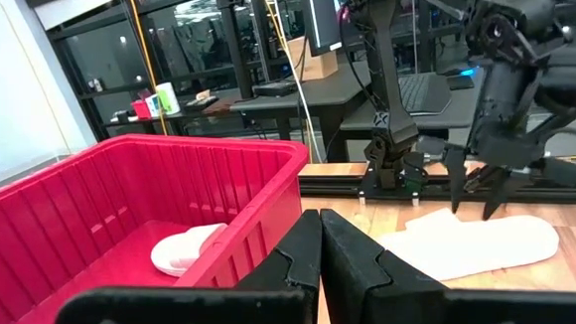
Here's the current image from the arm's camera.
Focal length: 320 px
Prompt: Give me the depth of the spot at (531, 286).
Response: Roughly 425 millimeters

Prompt: If I drew a straight line from the spot at (531, 286) to the spot at (542, 82), how long would it be?
Response: Roughly 268 millimeters

Prompt: Give me the range from the camera to the spot at (518, 140).
Response: Roughly 373 millimeters

Prompt: Seen from the camera, which is farther off, the spot at (342, 73) or the spot at (104, 21)?
Response: The spot at (104, 21)

Prompt: which of the spot at (542, 82) and the spot at (241, 59) does the camera see from farther away
Response: The spot at (241, 59)

Prompt: What distance is the spot at (411, 68) from the camera at?
Response: Roughly 3501 millimeters

Prompt: how far is it the spot at (241, 59) to the spot at (411, 68)
Response: Roughly 2830 millimeters

